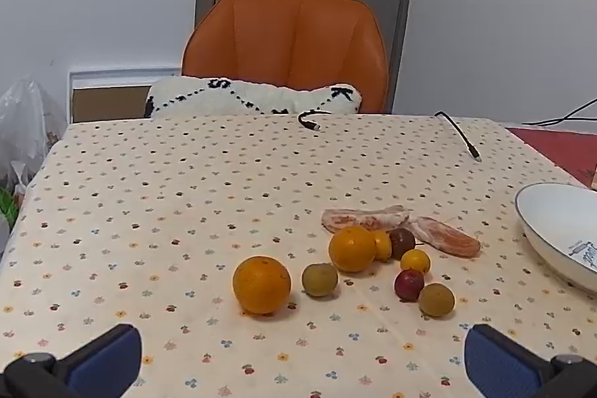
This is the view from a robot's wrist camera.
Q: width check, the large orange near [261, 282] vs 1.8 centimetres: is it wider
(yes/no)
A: Yes
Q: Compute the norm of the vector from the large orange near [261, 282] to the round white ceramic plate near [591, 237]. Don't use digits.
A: Thirty-eight centimetres
